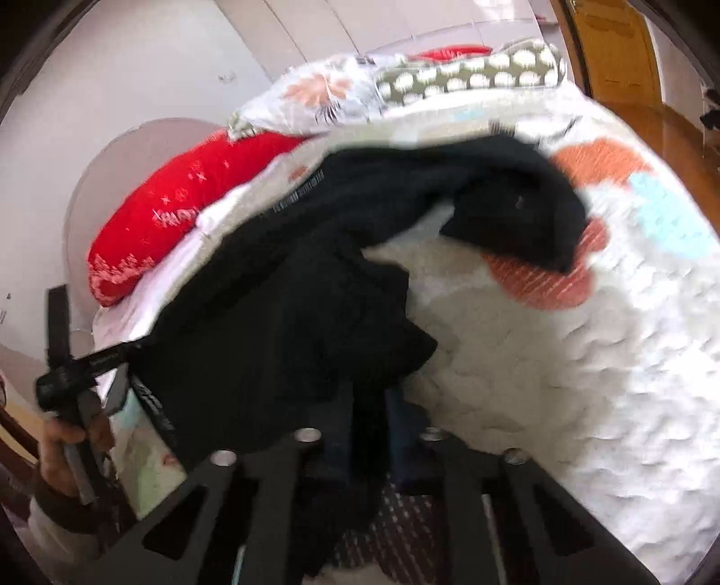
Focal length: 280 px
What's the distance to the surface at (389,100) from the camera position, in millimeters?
465 mm.
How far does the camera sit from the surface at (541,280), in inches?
4.8 in.
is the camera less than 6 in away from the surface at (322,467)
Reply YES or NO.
YES.
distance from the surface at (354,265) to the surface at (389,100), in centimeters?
51.7 cm.
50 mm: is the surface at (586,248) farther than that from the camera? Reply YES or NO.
YES.
